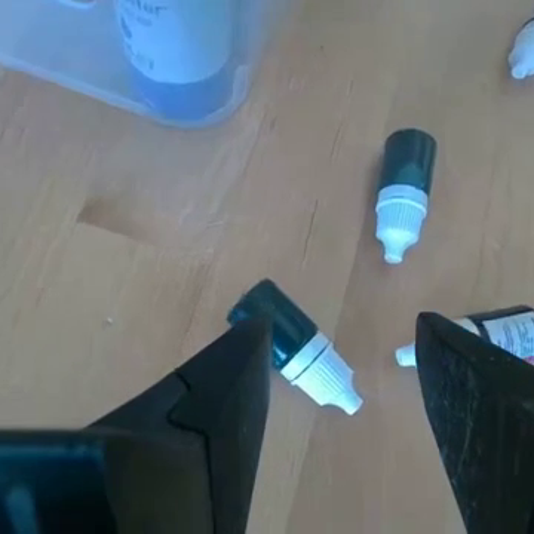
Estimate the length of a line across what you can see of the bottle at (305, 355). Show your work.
Actual size: about 4.8 cm
Edge pixels: (244, 295), (359, 407)
Size in the image = sqrt((359 - 244)^2 + (407 - 295)^2) = 161 px
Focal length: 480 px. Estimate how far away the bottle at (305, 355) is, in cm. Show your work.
Depth = focal length * actual size / size in the image = 480 * 4.8 / 161 = 14.3 cm
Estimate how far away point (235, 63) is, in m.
0.189
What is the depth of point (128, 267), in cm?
15.7
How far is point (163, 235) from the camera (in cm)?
16.2
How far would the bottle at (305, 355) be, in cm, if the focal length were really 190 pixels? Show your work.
Depth = focal length * actual size / size in the image = 190 * 4.8 / 161 = 5.7 cm
